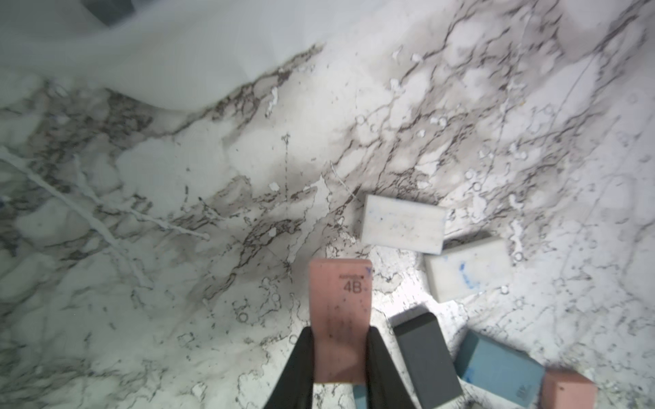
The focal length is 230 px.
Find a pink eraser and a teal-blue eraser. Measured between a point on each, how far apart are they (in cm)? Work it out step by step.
Pink eraser: at (339, 277), depth ≈ 8.3 cm
Teal-blue eraser: at (494, 367), depth ≈ 12.7 cm
Offset across the image ≈ 10.5 cm
Depth offset = 12.7 - 8.3 = 4.4 cm
Distance = sqrt(offset across the image^2 + depth offset^2) = sqrt(10.5^2 + 4.4^2) = 11.4 cm
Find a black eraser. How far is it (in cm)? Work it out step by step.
Location: (424, 350)
Edges: (407, 368), (449, 353)
Size in pixels = sqrt((449 - 407)^2 + (368 - 353)^2) = 45 px
Actual size ≈ 2.5 cm
Distance = focal length * actual size / size in pixels = 230 * 2.5 / 45 = 12.8 cm
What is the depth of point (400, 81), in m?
0.123
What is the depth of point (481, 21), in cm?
12.4
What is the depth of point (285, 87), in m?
0.119
